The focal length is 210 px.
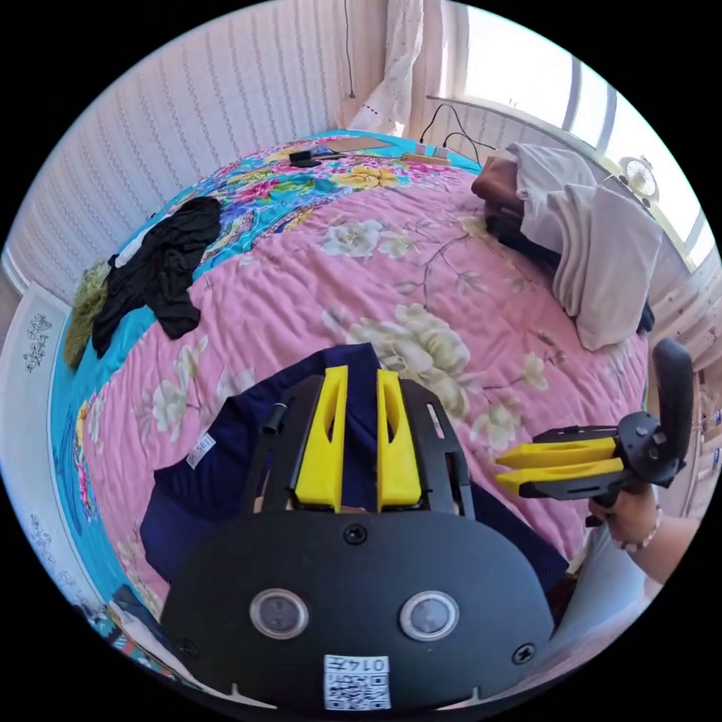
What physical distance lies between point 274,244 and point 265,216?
190 mm

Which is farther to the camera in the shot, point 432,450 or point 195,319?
point 195,319

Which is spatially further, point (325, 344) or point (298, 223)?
point (298, 223)

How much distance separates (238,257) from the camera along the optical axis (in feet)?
1.31

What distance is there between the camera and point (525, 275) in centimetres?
35.6

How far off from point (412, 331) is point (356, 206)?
15.25 inches

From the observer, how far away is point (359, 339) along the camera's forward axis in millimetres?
310

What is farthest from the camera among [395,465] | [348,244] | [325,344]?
[348,244]

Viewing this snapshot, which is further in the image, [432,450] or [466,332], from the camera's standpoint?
[466,332]

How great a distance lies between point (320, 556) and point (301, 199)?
733 millimetres

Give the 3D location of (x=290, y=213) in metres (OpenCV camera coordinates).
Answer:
(-0.202, -0.422, 0.468)

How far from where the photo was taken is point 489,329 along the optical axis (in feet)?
1.01

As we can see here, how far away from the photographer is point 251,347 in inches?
11.92

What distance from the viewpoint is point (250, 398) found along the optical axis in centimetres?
26.9

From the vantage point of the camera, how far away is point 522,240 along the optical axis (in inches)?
13.85

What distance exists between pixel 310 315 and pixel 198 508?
1.140 ft

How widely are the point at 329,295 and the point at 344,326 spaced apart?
6.4 centimetres

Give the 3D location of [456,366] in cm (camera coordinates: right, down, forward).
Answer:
(13.4, -0.3, 29.0)

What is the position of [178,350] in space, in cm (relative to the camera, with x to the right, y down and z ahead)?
(-35.5, -3.5, 31.1)

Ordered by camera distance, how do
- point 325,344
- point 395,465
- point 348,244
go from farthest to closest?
point 348,244, point 325,344, point 395,465

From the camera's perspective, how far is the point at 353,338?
0.31m

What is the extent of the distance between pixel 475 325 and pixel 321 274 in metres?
0.28

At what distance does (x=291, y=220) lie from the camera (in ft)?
1.49
